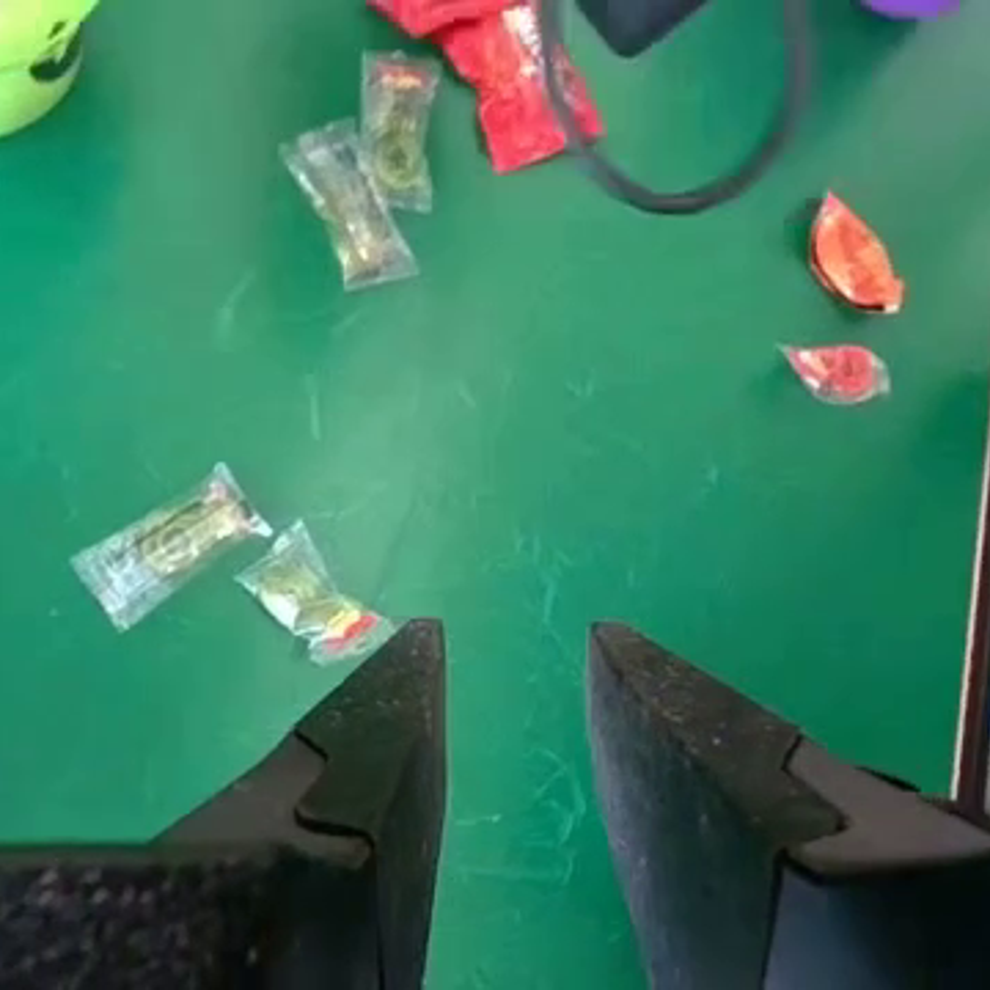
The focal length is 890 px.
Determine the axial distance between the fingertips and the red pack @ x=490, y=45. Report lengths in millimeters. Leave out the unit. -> 405
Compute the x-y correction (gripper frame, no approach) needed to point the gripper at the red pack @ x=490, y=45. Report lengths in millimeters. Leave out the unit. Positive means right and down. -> [14, -121]
